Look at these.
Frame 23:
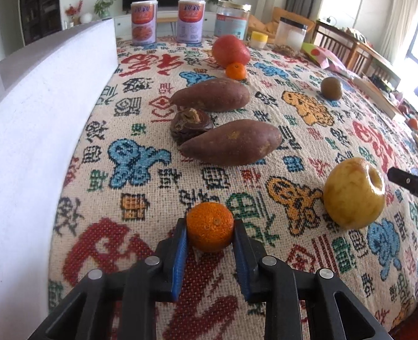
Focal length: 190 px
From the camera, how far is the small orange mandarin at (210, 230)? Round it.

Around 10 cm.

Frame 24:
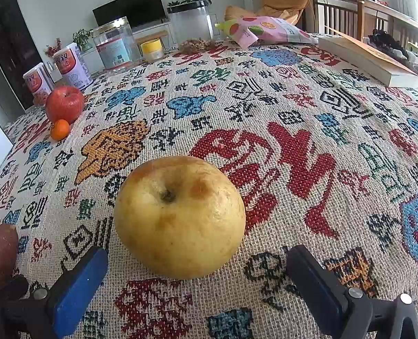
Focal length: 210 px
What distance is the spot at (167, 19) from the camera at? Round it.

Around 222 cm.

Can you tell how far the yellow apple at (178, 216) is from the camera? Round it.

Around 9 cm.

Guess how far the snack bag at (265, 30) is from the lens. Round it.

Around 35 cm.

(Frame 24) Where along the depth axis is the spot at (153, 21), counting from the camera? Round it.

Around 220 cm.

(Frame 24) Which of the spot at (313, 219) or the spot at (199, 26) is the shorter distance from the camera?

The spot at (313, 219).

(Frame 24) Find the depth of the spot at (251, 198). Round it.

Around 14 cm.

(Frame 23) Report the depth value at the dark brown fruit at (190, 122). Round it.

Around 17 cm.

